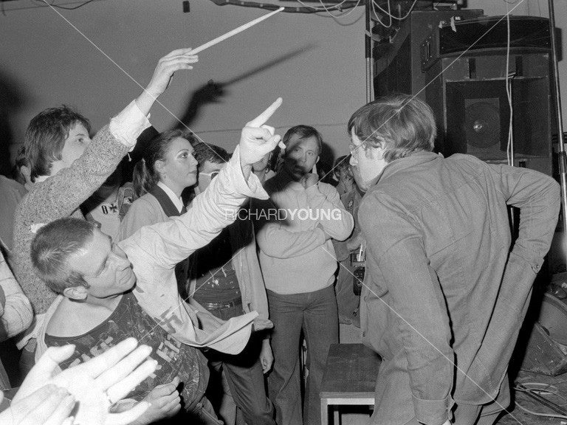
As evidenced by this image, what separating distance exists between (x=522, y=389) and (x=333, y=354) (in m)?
0.89

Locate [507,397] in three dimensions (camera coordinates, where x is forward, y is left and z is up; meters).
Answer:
(1.32, -0.59, -0.49)

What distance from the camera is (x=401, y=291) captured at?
1.06 meters

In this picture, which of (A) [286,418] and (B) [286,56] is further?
(B) [286,56]

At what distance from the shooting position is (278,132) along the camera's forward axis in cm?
483

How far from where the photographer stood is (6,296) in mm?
1182

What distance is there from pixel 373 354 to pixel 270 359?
497mm

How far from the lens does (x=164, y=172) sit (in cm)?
208

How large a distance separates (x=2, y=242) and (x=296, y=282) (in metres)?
1.20

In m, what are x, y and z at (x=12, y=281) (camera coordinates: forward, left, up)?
(1.20, 0.66, -0.17)

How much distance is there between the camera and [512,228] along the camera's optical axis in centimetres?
238

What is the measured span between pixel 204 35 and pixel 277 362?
3.59 m

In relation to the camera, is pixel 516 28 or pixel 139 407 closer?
pixel 139 407

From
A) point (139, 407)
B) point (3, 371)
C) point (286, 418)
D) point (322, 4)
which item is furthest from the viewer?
point (322, 4)

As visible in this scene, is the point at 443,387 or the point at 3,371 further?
the point at 443,387

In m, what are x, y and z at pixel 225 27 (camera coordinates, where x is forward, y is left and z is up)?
(4.82, 0.56, 1.79)

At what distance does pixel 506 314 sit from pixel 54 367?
1.07 meters

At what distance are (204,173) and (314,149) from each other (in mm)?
570

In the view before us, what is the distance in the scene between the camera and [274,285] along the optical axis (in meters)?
2.32

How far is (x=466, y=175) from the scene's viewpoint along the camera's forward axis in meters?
1.23

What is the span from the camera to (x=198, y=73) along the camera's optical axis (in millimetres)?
4844

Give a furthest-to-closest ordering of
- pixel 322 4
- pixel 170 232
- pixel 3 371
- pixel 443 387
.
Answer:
pixel 322 4 → pixel 170 232 → pixel 443 387 → pixel 3 371

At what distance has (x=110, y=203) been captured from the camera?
2.83m
